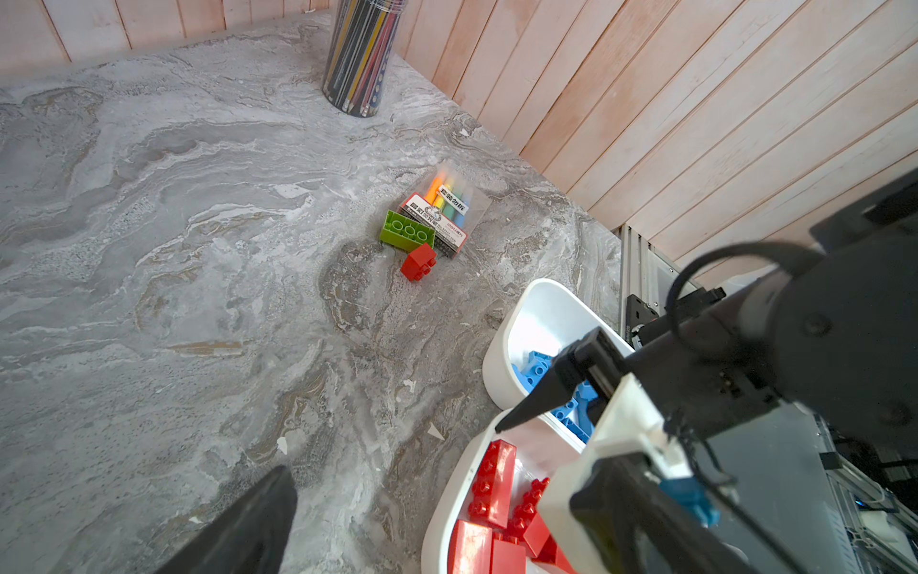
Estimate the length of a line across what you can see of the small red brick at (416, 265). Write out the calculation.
True span ≈ 4.3 cm
Edge pixels: (404, 275), (434, 251)
Span in pixels = sqrt((434 - 404)^2 + (275 - 251)^2) = 38 px
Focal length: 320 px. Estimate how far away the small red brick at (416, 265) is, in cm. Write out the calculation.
Distance from the camera = focal length * true span / span in pixels = 320 * 4.3 / 38 = 36.2 cm
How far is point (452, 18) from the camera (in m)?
0.622
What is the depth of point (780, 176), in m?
0.587
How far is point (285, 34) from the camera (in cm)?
50.0
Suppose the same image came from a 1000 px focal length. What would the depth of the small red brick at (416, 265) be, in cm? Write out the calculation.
Distance from the camera = focal length * true span / span in pixels = 1000 * 4.3 / 38 = 113.2 cm
